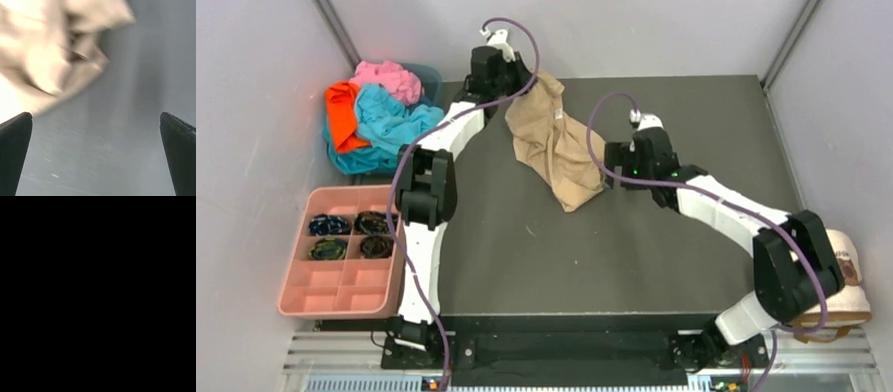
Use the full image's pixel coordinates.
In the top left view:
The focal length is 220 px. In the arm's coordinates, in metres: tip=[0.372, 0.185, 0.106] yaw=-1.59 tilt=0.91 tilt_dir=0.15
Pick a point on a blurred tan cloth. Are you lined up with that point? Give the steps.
Blurred tan cloth: pixel (29, 36)
Where the gripper would land if lowered vertically: (113, 107)
Gap right in the picture ≈ -0.080 m
Gap up in the picture ≈ 0.073 m
Picture right, in the arm's axes = (cos(yaw), sin(yaw)) = (cos(-1.59), sin(-1.59)) = (-0.019, -1.000)
Picture up, in the arm's axes = (-sin(yaw), cos(yaw)) = (1.000, -0.019)
Move = gap right × picture right + gap up × picture up = -0.080 × (-0.019, -1.000) + 0.073 × (1.000, -0.019) = (0.075, 0.079) m
Target = tip + move = (0.372, 0.185) + (0.075, 0.079) = (0.447, 0.264) m
Distance to move = √(0.075² + 0.079²) = 0.109 m
Lined up (within 0.02 m)? 0.109 ≥ 0.02, so no
